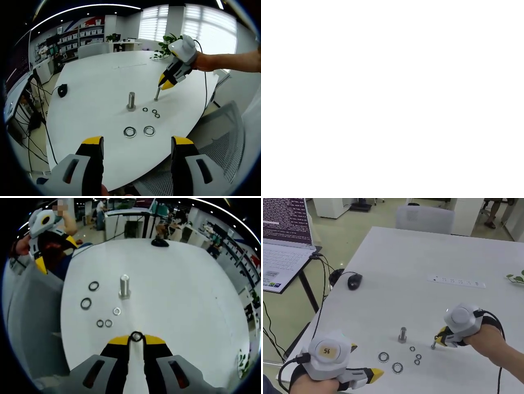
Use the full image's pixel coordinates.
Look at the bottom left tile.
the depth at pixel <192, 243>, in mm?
About 1850 mm.

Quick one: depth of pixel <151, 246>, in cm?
About 39.2 cm.

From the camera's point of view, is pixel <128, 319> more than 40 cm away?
No.

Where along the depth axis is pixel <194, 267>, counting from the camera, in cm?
About 34.0 cm.

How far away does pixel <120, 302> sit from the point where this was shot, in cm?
About 21.9 cm.

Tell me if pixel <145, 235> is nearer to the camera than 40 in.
Yes.

